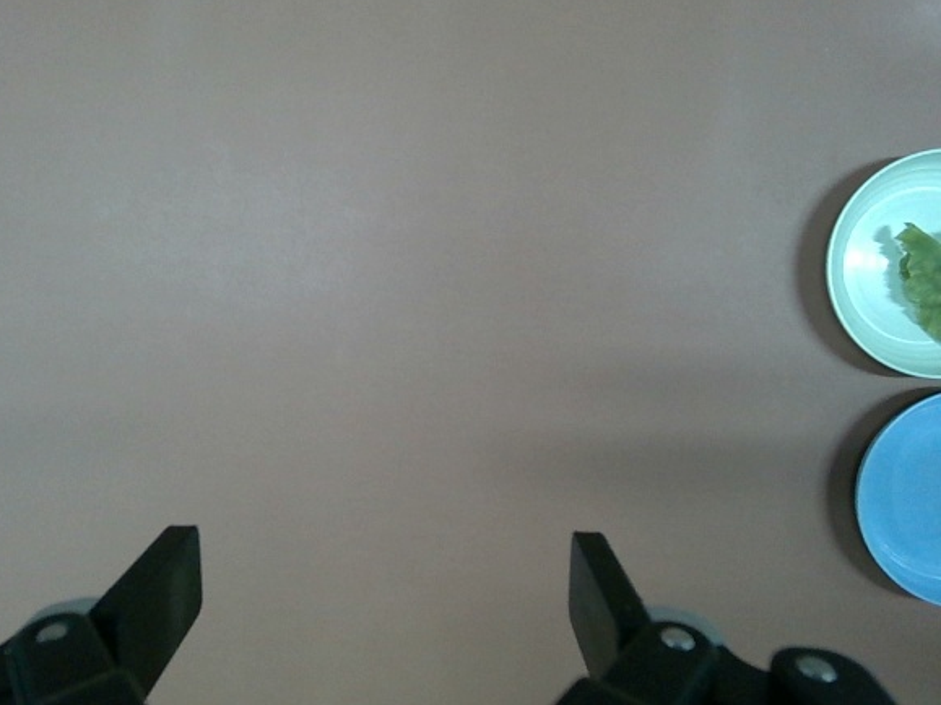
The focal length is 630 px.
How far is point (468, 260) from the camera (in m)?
0.570
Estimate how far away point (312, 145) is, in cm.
57.2
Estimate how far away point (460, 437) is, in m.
0.574
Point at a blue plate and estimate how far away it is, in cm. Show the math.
Position in the image: (899, 475)
Opposite edges: (898, 415), (898, 583)
Size in pixels = 583 - 415 = 168 px
Actual size: about 14.9 cm
Depth = focal length * actual size / size in pixels = 630 * 14.9 / 168 = 55.9 cm
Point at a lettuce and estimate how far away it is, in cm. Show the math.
Position in the image: (917, 260)
Opposite edges: (918, 228), (918, 324)
Size in pixels = 324 - 228 = 96 px
Actual size: about 8.4 cm
Depth = focal length * actual size / size in pixels = 630 * 8.4 / 96 = 55.1 cm
